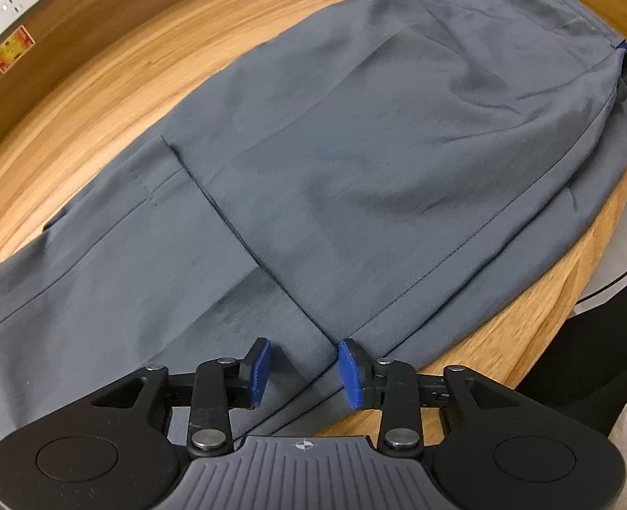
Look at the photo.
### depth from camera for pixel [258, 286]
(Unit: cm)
16.9 centimetres.

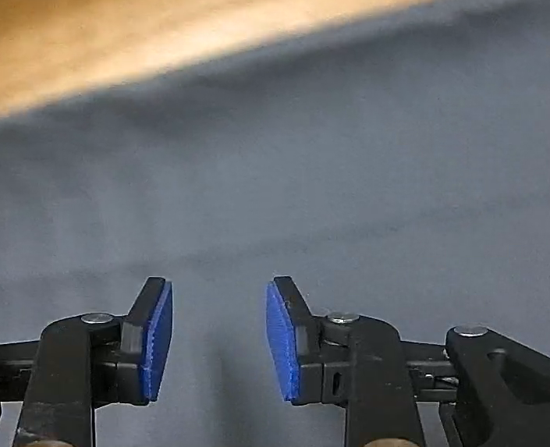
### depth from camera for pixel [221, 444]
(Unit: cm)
19.1 centimetres.

